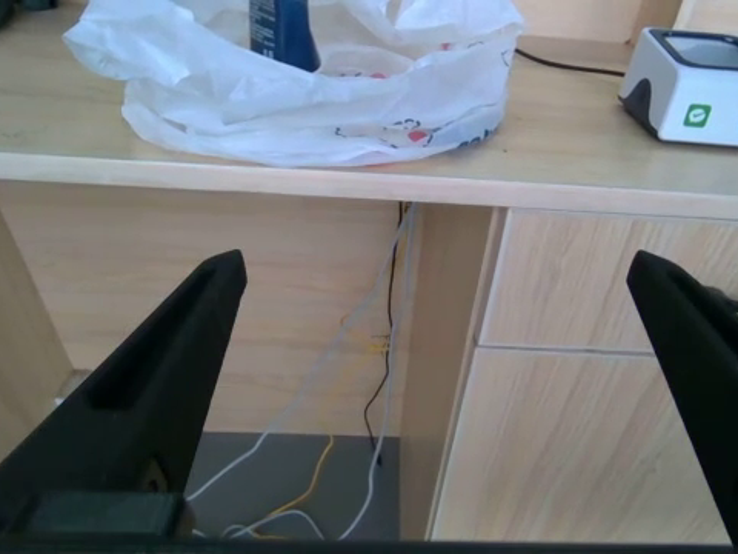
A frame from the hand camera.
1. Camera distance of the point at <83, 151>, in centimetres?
34.3 cm.
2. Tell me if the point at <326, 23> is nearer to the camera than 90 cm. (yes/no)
Yes.
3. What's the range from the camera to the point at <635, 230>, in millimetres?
338 mm.
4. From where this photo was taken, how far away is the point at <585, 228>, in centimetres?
33.9 cm.
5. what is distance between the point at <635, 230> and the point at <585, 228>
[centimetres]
3.6 cm.
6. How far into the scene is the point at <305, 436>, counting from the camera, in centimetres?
117.8 cm.
